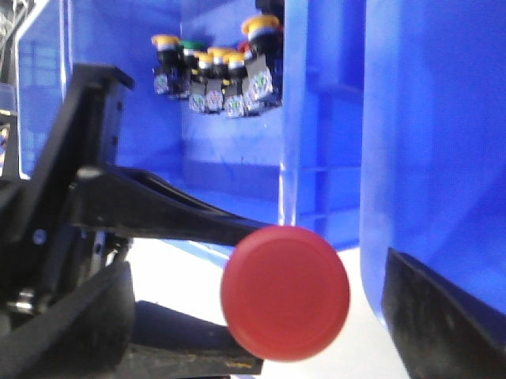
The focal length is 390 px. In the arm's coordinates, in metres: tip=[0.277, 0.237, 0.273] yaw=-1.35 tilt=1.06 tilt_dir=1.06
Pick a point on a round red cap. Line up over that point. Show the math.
Round red cap: pixel (285, 294)
Where the gripper would land: (258, 286)
Gap right in the image ≈ 0.013 m
Gap up in the image ≈ -0.003 m
Image right, in the arm's axes = (cos(yaw), sin(yaw)) = (cos(-1.35), sin(-1.35)) = (0.219, -0.976)
Image up, in the arm's axes = (-sin(yaw), cos(yaw)) = (0.976, 0.219)
Move = gap right × image right + gap up × image up = 0.013 × (0.219, -0.976) + (-0.003) × (0.976, 0.219) = (0.000, -0.013) m
New position = tip + move = (0.277, 0.237) + (0.000, -0.013) = (0.277, 0.224) m
Length of the move = √(0.000² + (-0.013)²) = 0.013 m
Already lined up (within 0.02 m)? 0.013 < 0.02, so yes
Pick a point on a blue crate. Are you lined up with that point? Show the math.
Blue crate: pixel (316, 118)
Where the gripper would land: (258, 286)
Gap right in the image ≈ -0.031 m (measured in the arm's xy plane; from this camera angle, the point appears right of the landing spot)
Gap up in the image ≈ 0.082 m
Image right, in the arm's axes = (cos(yaw), sin(yaw)) = (cos(-1.35), sin(-1.35)) = (0.219, -0.976)
Image up, in the arm's axes = (-sin(yaw), cos(yaw)) = (0.976, 0.219)
Move = gap right × image right + gap up × image up = -0.031 × (0.219, -0.976) + 0.082 × (0.976, 0.219) = (0.073, 0.048) m
New position = tip + move = (0.277, 0.237) + (0.073, 0.048) = (0.350, 0.285) m
Length of the move = √(0.073² + 0.048²) = 0.087 m
Lined up (within 0.02 m)? 0.087 ≥ 0.02, so no
